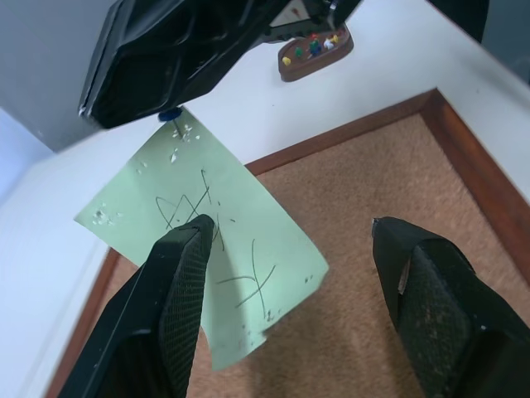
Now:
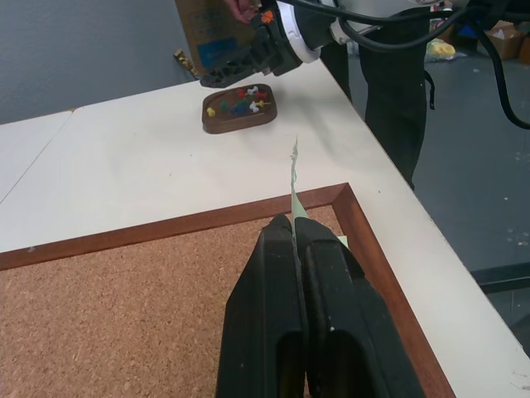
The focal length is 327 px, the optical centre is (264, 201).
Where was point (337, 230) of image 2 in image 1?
[426, 135]
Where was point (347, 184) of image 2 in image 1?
[435, 89]
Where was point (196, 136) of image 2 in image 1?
[274, 86]
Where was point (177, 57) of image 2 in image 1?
hidden
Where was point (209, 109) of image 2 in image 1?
[284, 58]
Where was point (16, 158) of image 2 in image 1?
[134, 143]
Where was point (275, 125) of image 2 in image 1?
[354, 55]
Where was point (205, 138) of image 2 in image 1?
[283, 86]
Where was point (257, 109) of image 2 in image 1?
[331, 45]
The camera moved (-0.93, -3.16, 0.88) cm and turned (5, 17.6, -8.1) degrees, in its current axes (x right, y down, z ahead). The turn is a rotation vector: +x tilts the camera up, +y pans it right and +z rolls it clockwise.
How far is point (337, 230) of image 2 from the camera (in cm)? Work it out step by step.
Same point in image 1: (426, 135)
Lens distortion: small
Corrected for the turn = (426, 135) rotated by (-5, -17.6, 8.1) degrees = (318, 183)
Parallax in y = 183 - 230 = -47 px
Pixels from centre = 183 - 201 = -18 px
Depth = (focal length * move down - pixels from centre * move ahead) / parallax = (327 * (-3.16) - (-18) * 0.88) / (-47) = (-1033.32 - (-15.84)) / (-47) = -1017.48 / (-47) = 21.6 cm
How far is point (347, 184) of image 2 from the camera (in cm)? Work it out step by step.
Same point in image 1: (435, 89)
Lens distortion: small
Corrected for the turn = (435, 89) rotated by (-5, -17.6, 8.1) degrees = (330, 145)
Parallax in y = 145 - 184 = -39 px
Pixels from centre = 145 - 201 = -56 px
Depth = (focal length * move down - pixels from centre * move ahead) / parallax = (327 * (-3.16) - (-56) * 0.88) / (-39) = (-1033.32 - (-49.28)) / (-39) = -984.04 / (-39) = 25.2 cm
